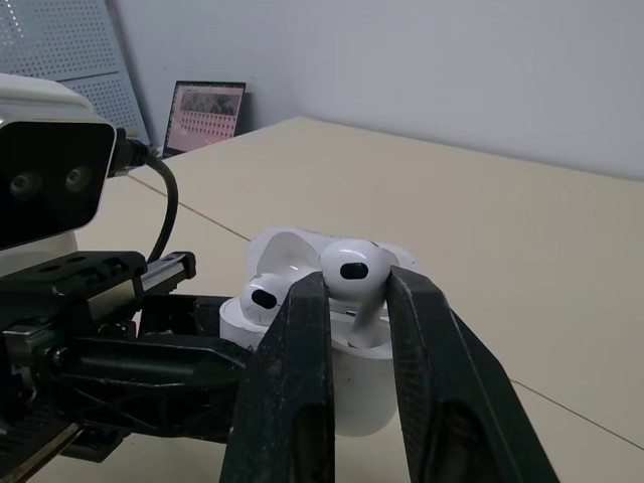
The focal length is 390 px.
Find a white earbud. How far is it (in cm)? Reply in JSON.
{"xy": [356, 267], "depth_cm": 9.6}
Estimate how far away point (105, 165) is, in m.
0.125
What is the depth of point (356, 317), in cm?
9.7
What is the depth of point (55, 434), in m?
0.103
